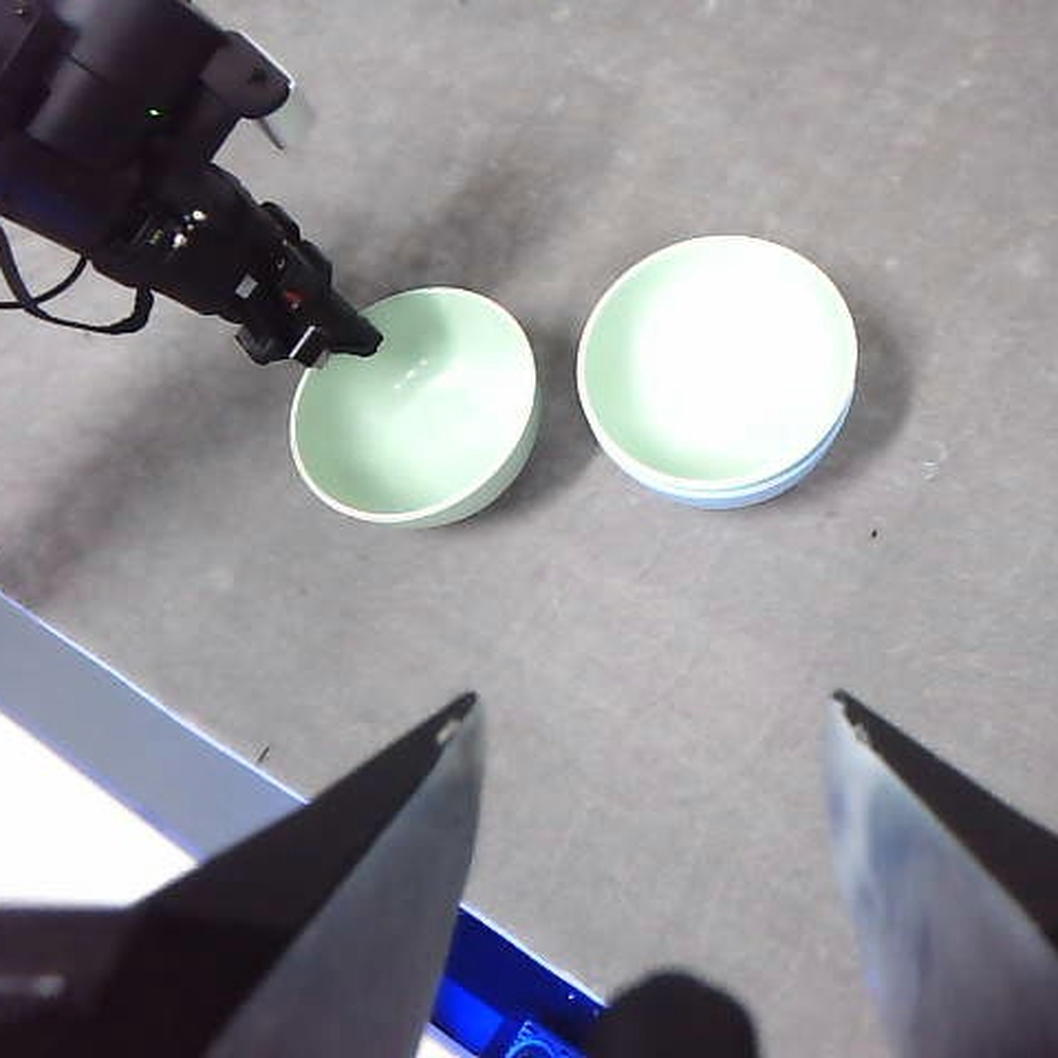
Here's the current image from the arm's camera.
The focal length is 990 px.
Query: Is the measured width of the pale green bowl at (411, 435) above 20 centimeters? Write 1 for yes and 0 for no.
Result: 0
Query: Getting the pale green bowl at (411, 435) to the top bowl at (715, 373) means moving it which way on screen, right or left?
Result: Right.
